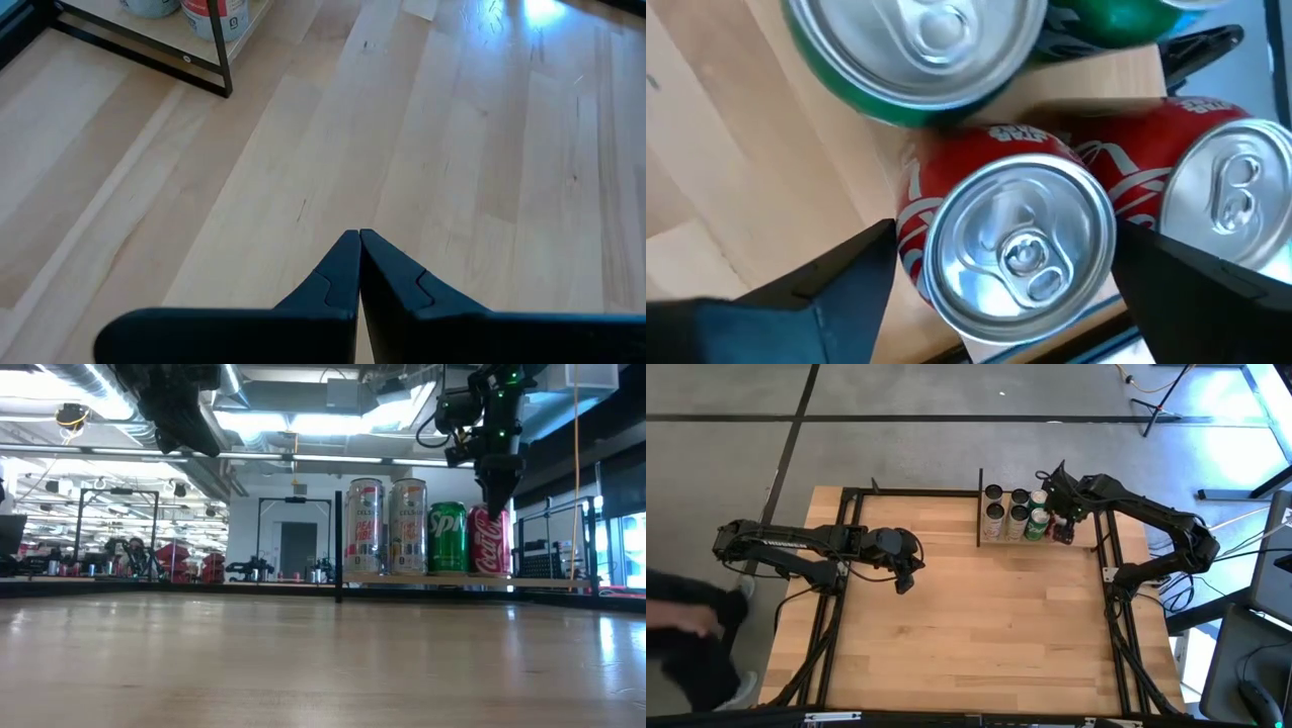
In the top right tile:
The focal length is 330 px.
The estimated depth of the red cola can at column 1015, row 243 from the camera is 86 millimeters.
